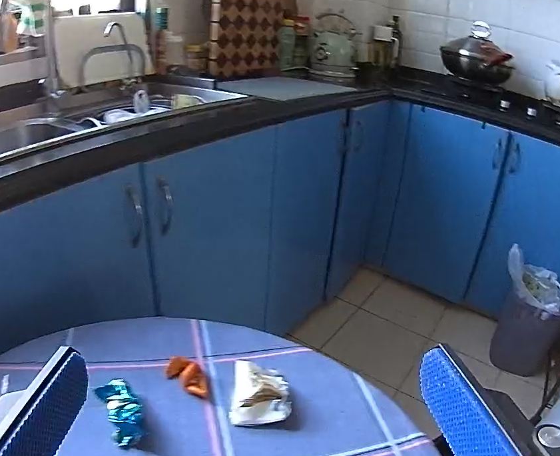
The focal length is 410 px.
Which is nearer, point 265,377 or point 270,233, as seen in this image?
point 265,377

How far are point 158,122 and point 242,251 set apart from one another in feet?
1.235

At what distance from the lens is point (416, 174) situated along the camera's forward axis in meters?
1.453

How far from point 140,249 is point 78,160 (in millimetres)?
205

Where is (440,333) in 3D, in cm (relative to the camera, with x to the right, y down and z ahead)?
(59.5, 37.9, 140.2)

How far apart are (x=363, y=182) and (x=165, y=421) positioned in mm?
1179

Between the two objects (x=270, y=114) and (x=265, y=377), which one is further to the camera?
(x=270, y=114)

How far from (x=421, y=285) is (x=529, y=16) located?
50.62 inches

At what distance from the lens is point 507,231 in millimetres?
1310

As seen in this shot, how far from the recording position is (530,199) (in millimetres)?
1226

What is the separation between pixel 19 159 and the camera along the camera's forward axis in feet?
1.612

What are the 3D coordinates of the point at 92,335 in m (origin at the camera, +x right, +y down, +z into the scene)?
(-0.229, 0.132, 0.457)

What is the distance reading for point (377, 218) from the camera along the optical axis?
5.309ft

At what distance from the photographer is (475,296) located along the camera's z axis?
4.798ft

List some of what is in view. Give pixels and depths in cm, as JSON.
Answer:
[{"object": "orange scrap", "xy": [188, 376], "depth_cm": 40.3}, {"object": "crumpled teal wrapper", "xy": [124, 411], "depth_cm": 33.6}, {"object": "crumpled white wrapper", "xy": [260, 394], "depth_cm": 37.8}, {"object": "black counter", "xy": [117, 149], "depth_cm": 57.8}, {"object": "bag", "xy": [545, 293], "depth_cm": 112.2}]

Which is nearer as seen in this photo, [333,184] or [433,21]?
[333,184]

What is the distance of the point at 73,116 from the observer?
2.785ft

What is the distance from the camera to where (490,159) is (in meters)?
1.263
